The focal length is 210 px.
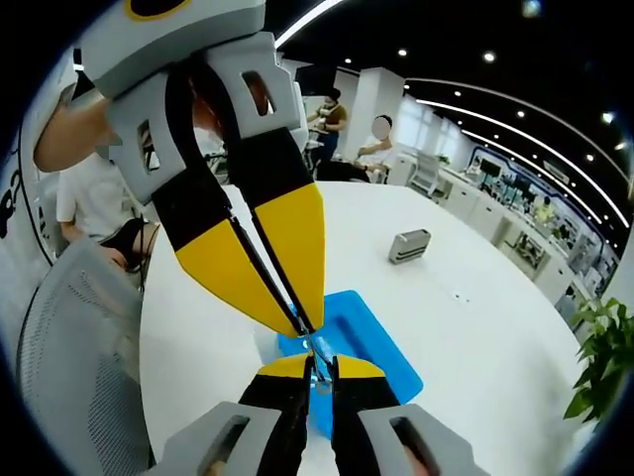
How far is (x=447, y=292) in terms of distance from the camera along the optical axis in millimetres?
412

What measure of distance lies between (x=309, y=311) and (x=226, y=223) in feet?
0.14

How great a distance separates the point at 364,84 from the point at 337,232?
12.314ft

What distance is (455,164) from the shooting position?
15.786 ft

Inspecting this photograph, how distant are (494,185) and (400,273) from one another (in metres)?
4.83

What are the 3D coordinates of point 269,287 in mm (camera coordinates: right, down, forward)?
(-17, 13, 71)

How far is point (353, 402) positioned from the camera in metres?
0.06

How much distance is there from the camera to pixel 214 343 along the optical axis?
239 millimetres

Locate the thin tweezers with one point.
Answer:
[317, 363]

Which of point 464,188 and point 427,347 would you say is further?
point 464,188

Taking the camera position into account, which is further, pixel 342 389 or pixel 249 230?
pixel 249 230

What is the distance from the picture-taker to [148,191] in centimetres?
5.3

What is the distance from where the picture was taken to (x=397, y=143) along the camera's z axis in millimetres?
4074

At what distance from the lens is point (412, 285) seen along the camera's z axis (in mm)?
413

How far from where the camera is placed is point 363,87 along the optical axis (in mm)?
2831

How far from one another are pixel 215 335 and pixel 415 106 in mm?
5582

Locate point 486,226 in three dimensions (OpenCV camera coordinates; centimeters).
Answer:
(203.7, -30.0, 194.3)

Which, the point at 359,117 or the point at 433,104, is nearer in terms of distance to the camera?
the point at 359,117
